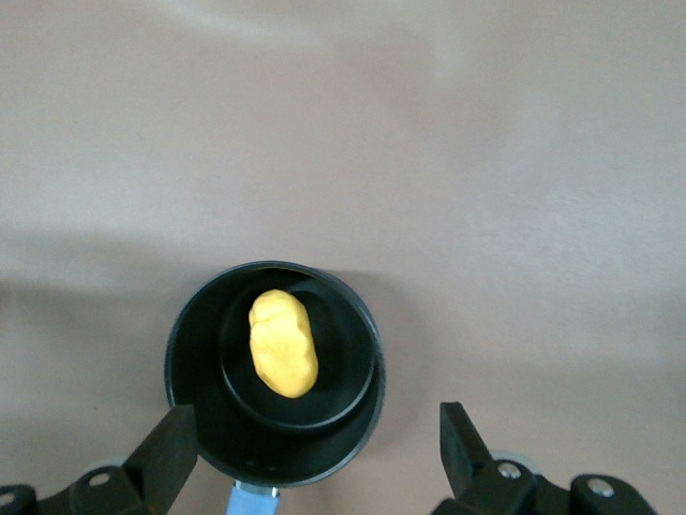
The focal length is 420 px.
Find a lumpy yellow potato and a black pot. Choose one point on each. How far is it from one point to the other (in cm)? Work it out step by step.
Lumpy yellow potato: pixel (282, 342), depth ≈ 33.7 cm
Black pot: pixel (265, 439), depth ≈ 36.4 cm
Difference across the image ≈ 9.3 cm
Depth difference = 36.4 - 33.7 = 2.7 cm
Straight-line distance = sqrt(difference across the image^2 + depth difference^2) = sqrt(9.3^2 + 2.7^2) = 9.7 cm
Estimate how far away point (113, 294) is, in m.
0.412
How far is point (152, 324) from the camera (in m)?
0.407
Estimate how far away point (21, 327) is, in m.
0.423
